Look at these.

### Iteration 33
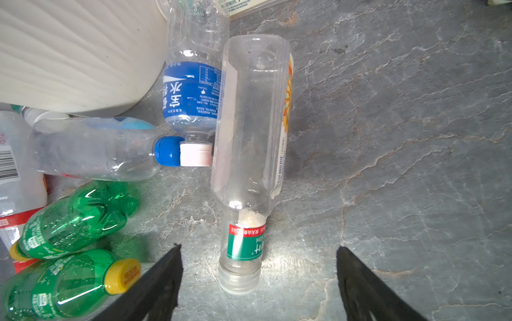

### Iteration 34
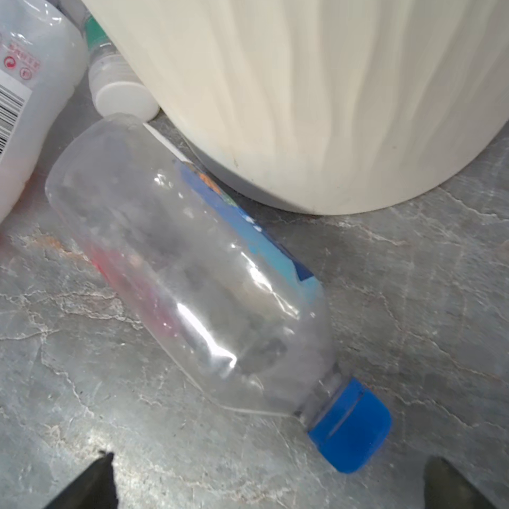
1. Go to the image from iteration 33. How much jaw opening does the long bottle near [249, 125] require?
~2.4 in.
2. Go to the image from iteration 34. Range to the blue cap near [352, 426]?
~5.2 in.
